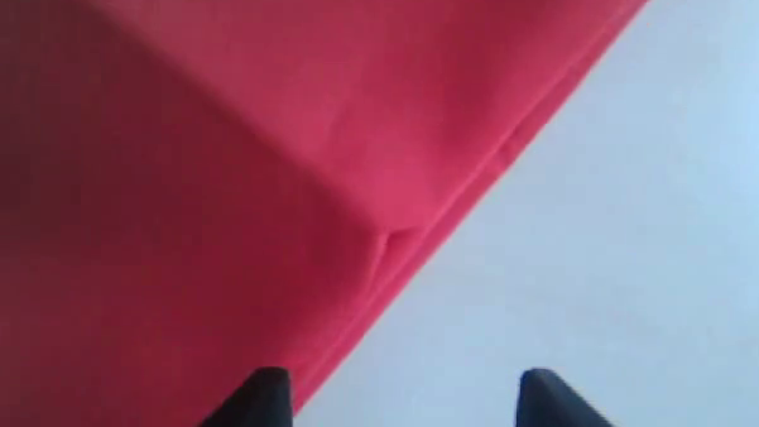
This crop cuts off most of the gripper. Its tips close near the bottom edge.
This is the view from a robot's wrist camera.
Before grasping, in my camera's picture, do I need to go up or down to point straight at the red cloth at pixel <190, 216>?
It's up.

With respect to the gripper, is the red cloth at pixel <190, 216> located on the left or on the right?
Confirmed: left.

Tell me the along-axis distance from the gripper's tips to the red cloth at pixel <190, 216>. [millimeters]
Roughly 40 mm ahead of the tips.

